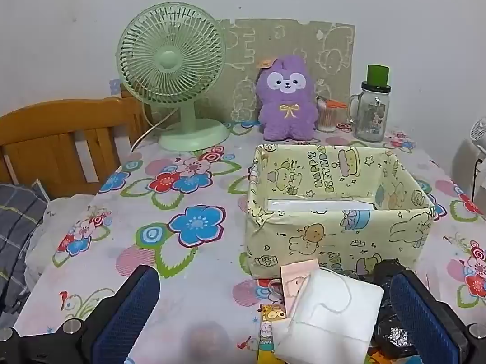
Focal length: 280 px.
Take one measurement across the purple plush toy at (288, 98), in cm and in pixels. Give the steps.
Actual size ≈ 12.9 cm
Endpoints: (261, 101), (315, 96)
Apparent size = √((315 - 261)² + (101 - 96)²) = 54 px
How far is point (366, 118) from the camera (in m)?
0.623
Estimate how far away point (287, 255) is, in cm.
27.3
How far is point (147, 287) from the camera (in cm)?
9.3
